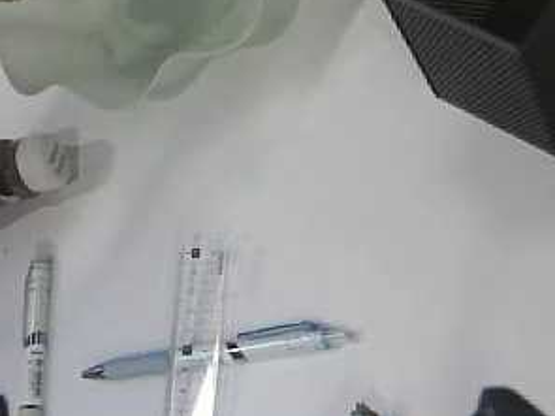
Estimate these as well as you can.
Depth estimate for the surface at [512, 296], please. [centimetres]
42.2 cm
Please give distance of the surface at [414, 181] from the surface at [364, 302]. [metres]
0.065 m
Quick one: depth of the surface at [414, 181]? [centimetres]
46.1 cm
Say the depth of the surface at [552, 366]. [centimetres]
40.5 cm
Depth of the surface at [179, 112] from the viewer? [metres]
0.538 m
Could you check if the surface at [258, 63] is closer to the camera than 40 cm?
no
